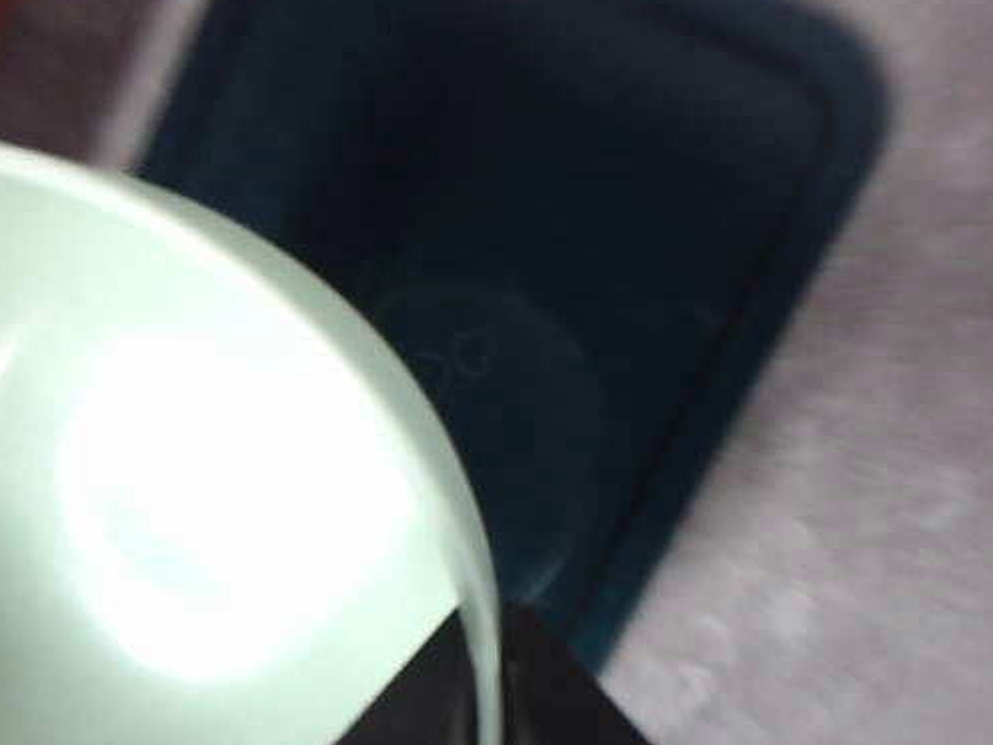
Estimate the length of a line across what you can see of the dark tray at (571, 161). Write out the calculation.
Physical size ≈ 15.1 cm
Edges: (189, 61), (755, 369)
Size in pixels = √((755 - 189)² + (369 - 61)²) = 644 px
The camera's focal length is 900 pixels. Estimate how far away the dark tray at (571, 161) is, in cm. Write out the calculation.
Depth = focal length · physical size / size in pixels = 900 · 15.1 / 644 = 21.1 cm
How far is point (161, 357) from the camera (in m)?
0.148
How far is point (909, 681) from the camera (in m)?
0.205
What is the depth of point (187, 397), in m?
0.151
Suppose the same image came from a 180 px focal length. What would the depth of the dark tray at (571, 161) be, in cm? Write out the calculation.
Depth = focal length · physical size / size in pixels = 180 · 15.1 / 644 = 4.2 cm
